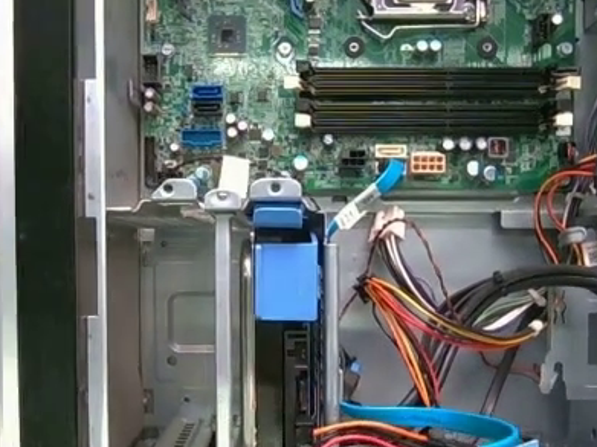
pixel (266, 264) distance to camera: 0.206 m
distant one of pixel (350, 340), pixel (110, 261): pixel (350, 340)
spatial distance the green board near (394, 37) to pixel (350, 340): 0.178 m
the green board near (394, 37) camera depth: 0.357 m
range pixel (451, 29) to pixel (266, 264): 0.219 m
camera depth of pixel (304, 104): 0.333 m
